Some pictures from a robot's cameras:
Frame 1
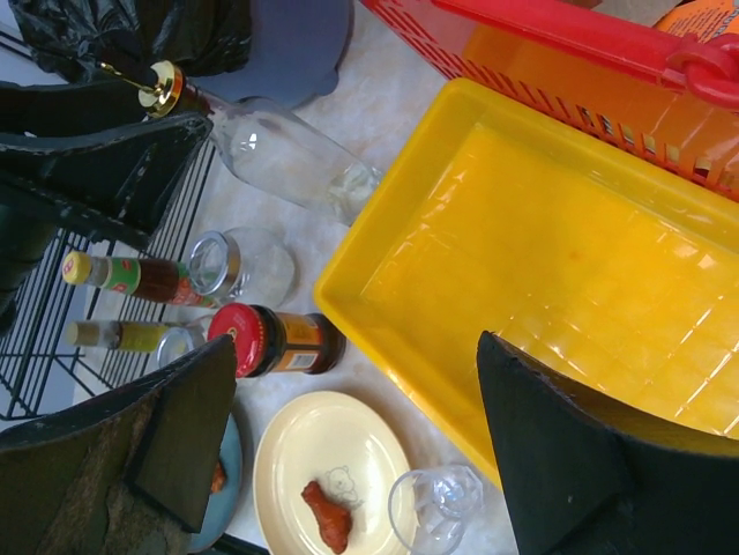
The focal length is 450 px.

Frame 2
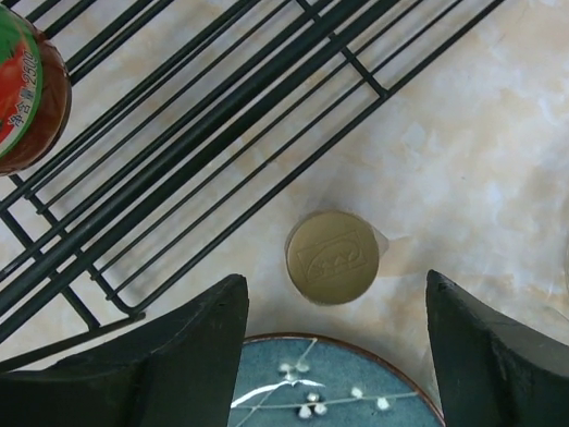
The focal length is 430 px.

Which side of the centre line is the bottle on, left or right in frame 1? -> Left.
